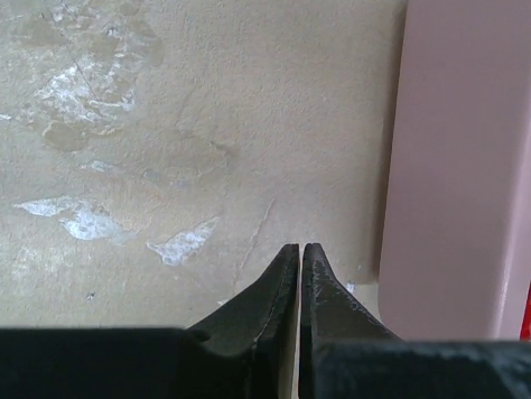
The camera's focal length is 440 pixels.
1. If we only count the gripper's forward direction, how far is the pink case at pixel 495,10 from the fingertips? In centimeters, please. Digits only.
5
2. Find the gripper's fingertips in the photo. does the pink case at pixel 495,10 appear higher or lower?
Higher.
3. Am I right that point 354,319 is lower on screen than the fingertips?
Yes.
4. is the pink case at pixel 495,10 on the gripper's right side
Yes.
